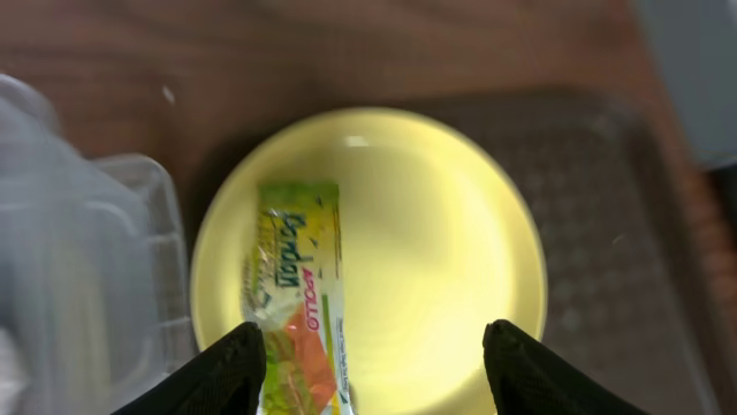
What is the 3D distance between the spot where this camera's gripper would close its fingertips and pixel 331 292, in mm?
104

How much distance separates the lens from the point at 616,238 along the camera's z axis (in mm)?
244

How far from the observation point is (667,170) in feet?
0.838

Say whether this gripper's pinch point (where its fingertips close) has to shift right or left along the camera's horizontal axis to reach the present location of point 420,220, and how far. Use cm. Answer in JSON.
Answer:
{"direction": "right", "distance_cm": 3.0}

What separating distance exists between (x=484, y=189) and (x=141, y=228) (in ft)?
0.634

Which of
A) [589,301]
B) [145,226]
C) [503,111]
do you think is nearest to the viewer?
[145,226]

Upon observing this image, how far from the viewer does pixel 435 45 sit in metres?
0.260

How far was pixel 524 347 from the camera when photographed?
0.249 feet

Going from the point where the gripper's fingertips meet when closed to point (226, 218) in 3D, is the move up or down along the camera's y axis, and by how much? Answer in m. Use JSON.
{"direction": "up", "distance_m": 0.028}

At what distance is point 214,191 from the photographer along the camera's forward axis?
21.5 cm

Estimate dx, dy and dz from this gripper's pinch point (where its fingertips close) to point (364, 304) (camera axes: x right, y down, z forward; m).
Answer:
(-0.003, 0.020, 0.114)

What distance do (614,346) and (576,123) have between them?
0.147 metres

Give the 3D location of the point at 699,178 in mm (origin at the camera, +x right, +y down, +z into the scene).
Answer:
(234, -21, 264)

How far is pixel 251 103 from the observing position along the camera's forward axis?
232mm

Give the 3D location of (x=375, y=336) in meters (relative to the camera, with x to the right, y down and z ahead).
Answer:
(0.003, 0.071, 0.207)

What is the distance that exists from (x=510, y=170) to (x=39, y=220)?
274 mm

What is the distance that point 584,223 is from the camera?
243mm

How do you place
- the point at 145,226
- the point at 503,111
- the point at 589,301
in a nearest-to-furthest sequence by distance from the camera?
the point at 145,226
the point at 589,301
the point at 503,111

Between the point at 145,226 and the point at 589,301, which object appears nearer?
the point at 145,226

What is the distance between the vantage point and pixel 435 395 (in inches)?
8.01

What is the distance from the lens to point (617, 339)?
229 mm

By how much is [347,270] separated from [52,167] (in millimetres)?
174

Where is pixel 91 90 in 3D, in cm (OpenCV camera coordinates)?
(-16.7, -7.0, 22.1)

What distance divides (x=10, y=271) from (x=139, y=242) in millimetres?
60

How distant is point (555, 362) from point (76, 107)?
10.62 inches

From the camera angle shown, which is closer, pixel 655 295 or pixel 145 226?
pixel 145 226

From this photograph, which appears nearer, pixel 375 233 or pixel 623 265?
pixel 375 233
